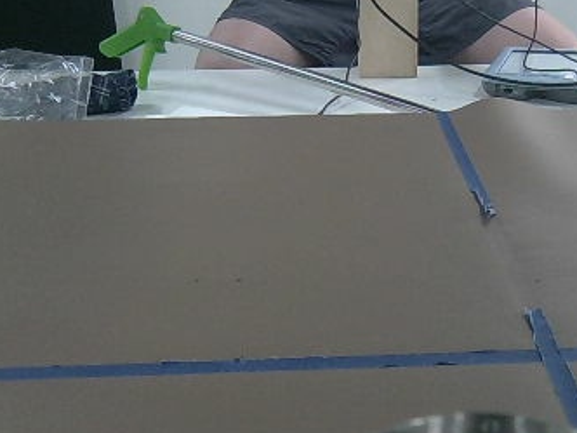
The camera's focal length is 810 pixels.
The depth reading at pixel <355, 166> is 0.583 m.
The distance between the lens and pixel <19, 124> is 0.729 m.
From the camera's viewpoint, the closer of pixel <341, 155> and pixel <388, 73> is pixel <341, 155>.
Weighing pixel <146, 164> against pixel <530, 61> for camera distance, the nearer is pixel <146, 164>.
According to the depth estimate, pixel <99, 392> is 0.336 m from the camera.
